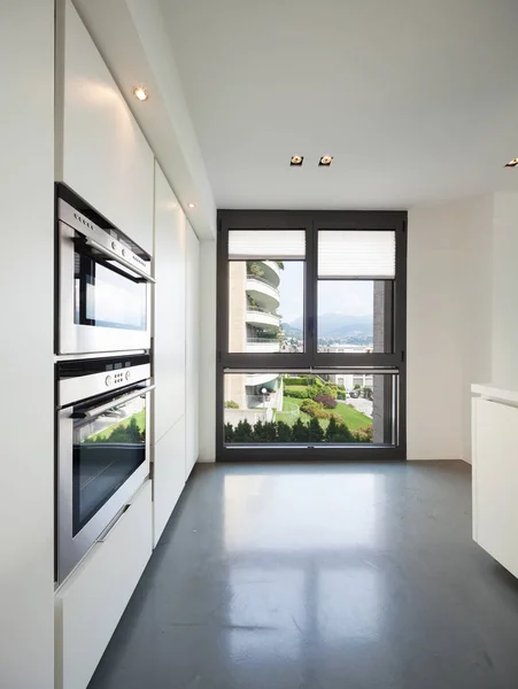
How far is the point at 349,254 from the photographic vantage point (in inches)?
161

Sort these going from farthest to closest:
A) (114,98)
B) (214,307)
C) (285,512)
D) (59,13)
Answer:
(214,307) → (285,512) → (114,98) → (59,13)

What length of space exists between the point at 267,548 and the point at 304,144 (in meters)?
2.64

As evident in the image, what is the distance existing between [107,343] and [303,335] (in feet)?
9.42

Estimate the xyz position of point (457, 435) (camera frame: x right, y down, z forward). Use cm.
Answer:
(211, 97, 409)

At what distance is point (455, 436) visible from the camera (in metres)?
4.09

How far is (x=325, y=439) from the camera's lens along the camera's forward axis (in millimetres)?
4219

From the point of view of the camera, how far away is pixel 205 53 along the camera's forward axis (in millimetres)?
1860

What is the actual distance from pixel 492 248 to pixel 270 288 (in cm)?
216

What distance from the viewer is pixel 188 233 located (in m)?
3.22

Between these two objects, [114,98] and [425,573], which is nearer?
[114,98]

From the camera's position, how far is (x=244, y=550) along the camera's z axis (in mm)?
2244

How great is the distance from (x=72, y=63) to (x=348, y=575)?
2.41m

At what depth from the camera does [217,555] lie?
86.4 inches

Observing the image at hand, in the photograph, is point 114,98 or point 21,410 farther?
point 114,98

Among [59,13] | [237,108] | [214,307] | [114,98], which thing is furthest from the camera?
[214,307]

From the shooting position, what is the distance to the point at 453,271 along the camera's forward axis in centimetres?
409

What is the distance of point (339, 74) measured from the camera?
1988mm

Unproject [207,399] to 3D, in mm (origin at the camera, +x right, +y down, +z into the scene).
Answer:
(-534, 564, 3986)

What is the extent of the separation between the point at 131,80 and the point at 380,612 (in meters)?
2.47

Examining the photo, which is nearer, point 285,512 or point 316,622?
point 316,622

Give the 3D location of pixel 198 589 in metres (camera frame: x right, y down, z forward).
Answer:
(-0.30, 1.20, 1.88)

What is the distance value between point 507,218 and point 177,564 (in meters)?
3.98
